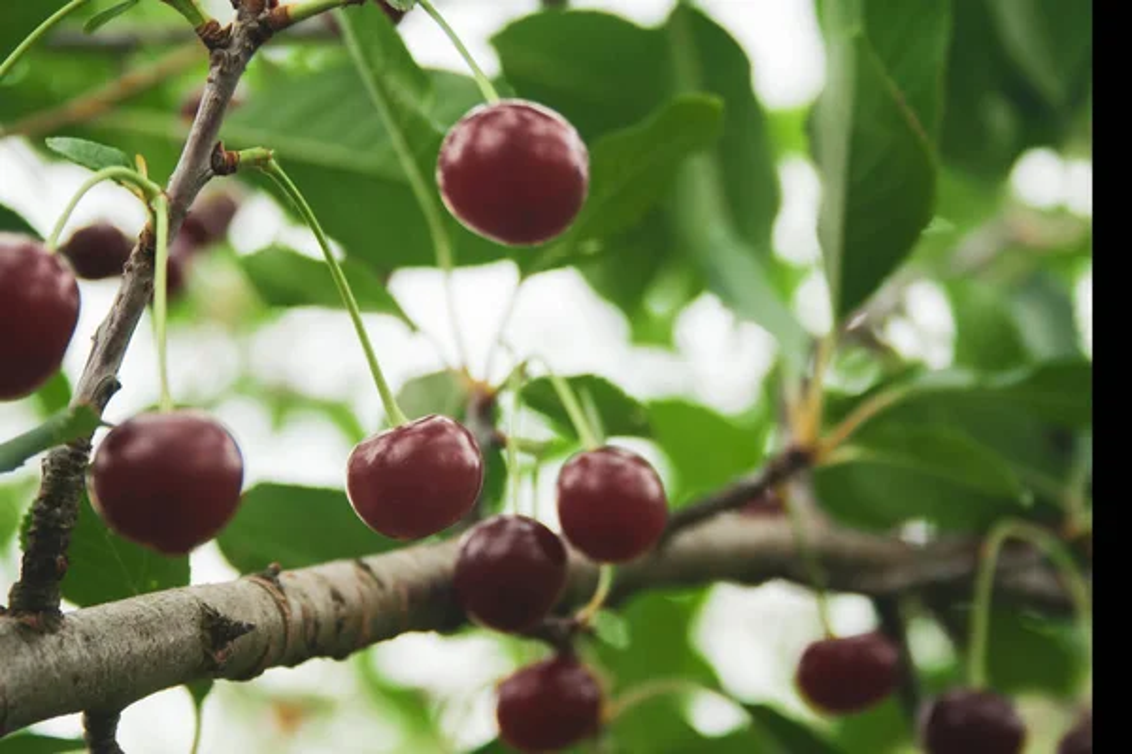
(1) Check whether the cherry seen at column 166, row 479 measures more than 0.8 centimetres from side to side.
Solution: yep
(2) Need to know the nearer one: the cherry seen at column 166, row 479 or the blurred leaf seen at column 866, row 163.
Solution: the cherry
